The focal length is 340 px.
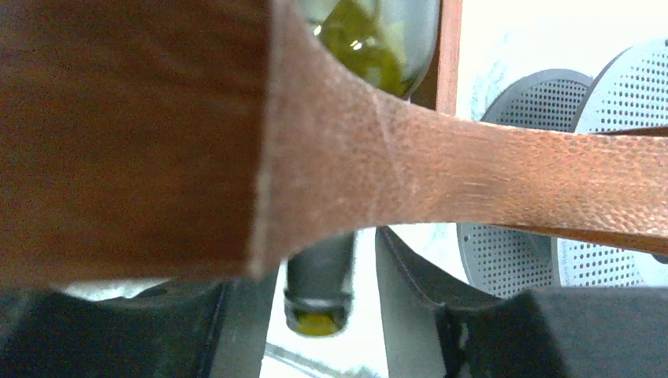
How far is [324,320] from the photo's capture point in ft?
0.403

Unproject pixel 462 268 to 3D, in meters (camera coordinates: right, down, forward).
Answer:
(0.078, 0.051, 0.217)

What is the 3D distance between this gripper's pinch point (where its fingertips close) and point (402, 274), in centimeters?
6.5

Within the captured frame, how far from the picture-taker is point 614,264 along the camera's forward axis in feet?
0.564

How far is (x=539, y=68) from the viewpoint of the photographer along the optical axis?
23.7 cm

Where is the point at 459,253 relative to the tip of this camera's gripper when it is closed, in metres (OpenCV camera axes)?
(0.081, 0.023, 0.066)

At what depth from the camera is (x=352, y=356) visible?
0.620 ft

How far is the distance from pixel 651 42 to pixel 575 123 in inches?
2.75

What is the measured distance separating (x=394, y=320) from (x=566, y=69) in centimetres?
26.2

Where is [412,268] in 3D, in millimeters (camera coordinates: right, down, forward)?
(20, 22, 93)

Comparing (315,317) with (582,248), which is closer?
(315,317)

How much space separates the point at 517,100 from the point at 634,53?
62 millimetres

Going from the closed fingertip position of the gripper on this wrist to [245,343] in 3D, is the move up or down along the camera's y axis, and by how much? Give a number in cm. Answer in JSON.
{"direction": "down", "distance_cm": 1.8}

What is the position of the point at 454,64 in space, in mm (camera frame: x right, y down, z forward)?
(52, -56, 154)

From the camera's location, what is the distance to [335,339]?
0.606ft

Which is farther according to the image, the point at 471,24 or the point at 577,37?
the point at 577,37

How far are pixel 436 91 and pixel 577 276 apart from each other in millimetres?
110

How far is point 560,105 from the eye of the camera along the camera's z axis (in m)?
0.236

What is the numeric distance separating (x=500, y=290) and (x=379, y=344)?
0.169m

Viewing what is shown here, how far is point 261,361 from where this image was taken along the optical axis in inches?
3.76

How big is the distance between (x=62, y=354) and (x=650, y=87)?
0.248m

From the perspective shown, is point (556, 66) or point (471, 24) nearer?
point (471, 24)

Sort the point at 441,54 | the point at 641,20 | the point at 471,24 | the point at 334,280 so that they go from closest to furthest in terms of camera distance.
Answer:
the point at 334,280 → the point at 441,54 → the point at 471,24 → the point at 641,20

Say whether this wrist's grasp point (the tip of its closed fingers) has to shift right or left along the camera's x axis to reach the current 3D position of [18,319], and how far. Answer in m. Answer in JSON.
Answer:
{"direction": "left", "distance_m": 0.024}

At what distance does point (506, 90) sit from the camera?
222 mm

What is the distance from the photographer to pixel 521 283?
0.773 feet

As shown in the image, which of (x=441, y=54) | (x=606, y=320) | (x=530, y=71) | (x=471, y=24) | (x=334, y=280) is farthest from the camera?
(x=530, y=71)
